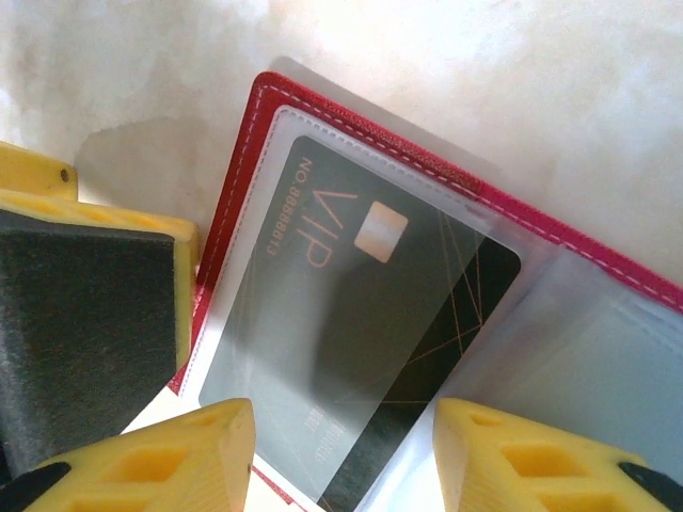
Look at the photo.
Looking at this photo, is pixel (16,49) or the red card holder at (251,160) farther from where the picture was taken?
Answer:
Pixel (16,49).
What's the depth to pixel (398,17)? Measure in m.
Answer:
Roughly 0.087 m.
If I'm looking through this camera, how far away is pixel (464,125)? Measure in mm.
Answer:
Roughly 85 mm.
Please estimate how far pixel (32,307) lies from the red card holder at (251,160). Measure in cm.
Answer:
Roughly 6.2 cm.
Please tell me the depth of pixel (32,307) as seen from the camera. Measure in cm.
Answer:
Roughly 6.5 cm.
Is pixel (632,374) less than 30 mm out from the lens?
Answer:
No.
